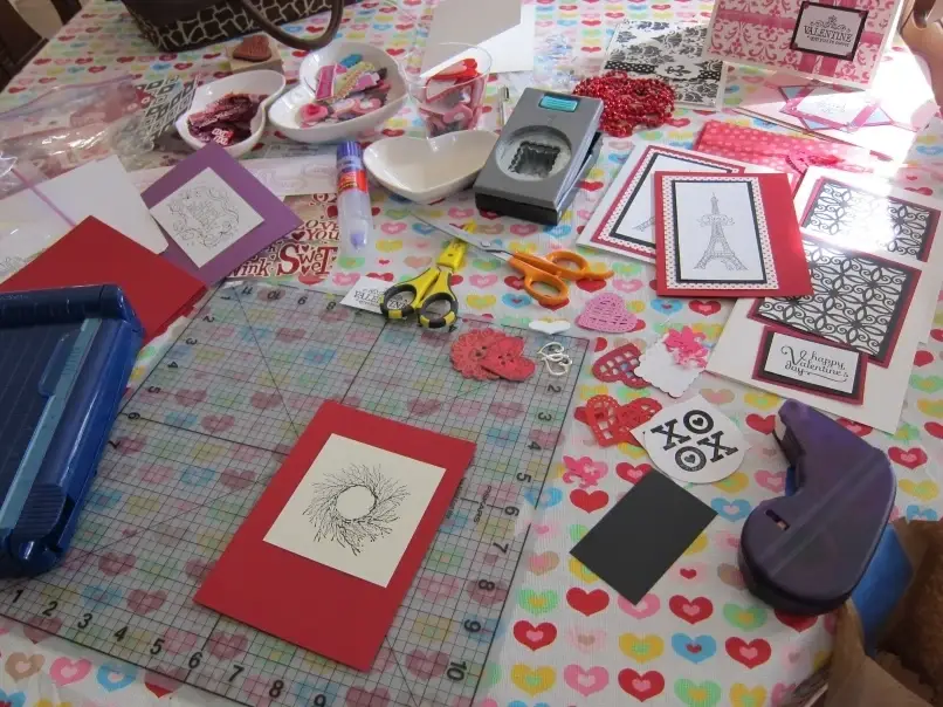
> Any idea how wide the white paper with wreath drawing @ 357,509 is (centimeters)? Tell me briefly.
roughly 8.7 centimetres
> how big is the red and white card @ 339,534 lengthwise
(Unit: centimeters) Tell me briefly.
Looks like 14.4 centimetres.
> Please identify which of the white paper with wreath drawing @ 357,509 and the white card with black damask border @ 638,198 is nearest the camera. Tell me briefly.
Should be the white paper with wreath drawing.
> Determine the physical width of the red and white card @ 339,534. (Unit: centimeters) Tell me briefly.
Something like 9.7 centimetres.
